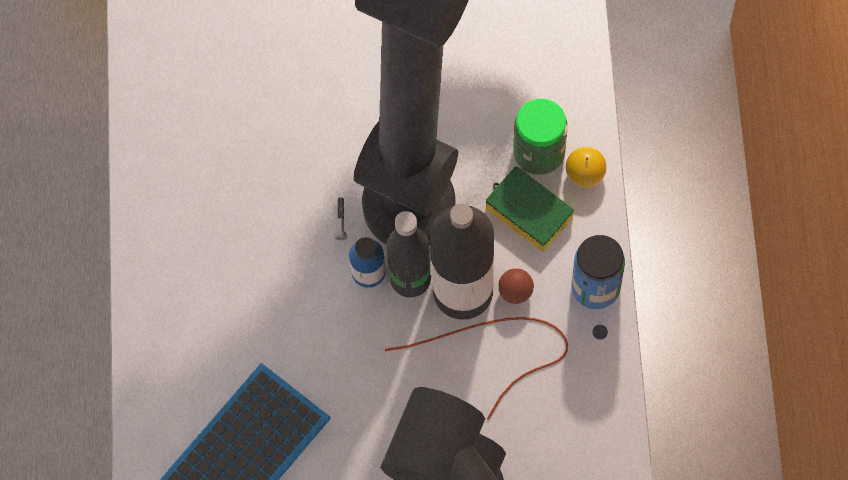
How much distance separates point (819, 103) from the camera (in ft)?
11.53

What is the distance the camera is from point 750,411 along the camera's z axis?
4175 mm

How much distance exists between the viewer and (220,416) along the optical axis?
3.27m

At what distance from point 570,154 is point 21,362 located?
1.34 meters

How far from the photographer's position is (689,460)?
414.5 centimetres

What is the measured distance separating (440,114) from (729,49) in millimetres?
1157

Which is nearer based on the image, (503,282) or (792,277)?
(503,282)

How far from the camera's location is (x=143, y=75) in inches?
136.75

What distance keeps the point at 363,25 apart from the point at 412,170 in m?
0.41

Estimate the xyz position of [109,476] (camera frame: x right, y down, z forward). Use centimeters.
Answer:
(-57.2, 43.0, 415.9)

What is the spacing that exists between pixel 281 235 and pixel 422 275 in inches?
9.49

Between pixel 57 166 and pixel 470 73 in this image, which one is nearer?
pixel 470 73

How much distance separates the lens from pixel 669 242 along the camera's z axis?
429.4 cm

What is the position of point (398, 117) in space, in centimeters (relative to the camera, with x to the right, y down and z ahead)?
(-3.4, -16.3, 303.8)

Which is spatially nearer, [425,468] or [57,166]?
[425,468]

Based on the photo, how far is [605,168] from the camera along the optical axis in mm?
3363

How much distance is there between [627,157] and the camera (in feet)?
14.29
